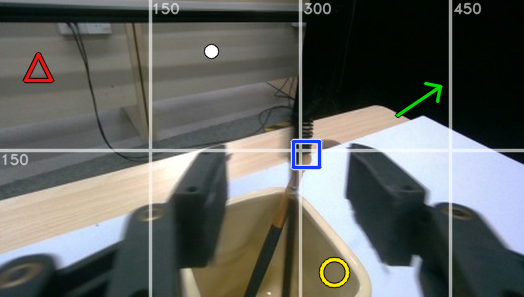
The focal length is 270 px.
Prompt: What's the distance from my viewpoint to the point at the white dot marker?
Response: Along the camera's viewing axis, the point at the white dot marker is 56.2 inches out.

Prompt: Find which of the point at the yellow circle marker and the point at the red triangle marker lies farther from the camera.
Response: Between the point at the yellow circle marker and the point at the red triangle marker, the more distant from the lens is the point at the red triangle marker.

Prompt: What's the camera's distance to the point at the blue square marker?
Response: The point at the blue square marker sits 6.3 inches from the camera.

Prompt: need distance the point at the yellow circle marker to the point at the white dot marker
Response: The point at the white dot marker lies at a distance from the point at the yellow circle marker of about 56.8 inches.

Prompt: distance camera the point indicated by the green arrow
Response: In camera coordinates, the point indicated by the green arrow has a depth of 42.8 inches.

